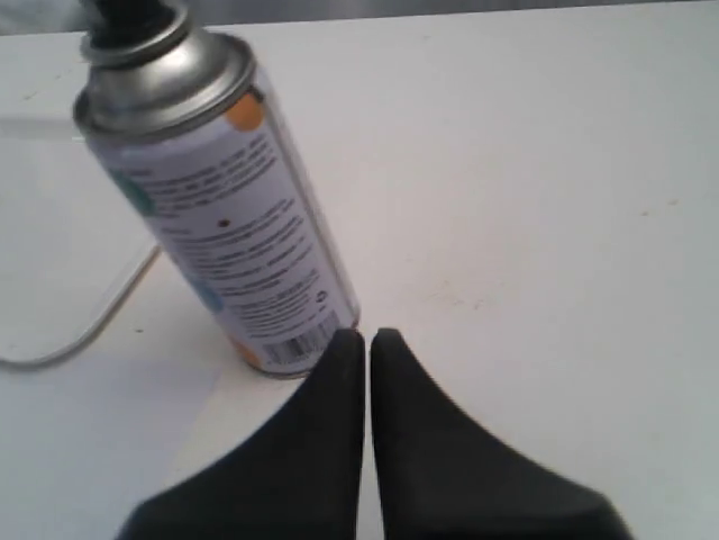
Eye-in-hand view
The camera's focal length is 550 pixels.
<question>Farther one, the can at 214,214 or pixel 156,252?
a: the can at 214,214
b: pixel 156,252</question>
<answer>b</answer>
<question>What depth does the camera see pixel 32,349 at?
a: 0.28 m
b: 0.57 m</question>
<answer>a</answer>
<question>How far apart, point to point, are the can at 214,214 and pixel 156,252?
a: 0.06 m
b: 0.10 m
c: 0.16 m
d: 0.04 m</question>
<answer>c</answer>
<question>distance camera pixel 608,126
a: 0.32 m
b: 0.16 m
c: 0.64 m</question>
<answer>a</answer>
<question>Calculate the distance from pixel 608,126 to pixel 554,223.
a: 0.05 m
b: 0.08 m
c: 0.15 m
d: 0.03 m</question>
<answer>b</answer>
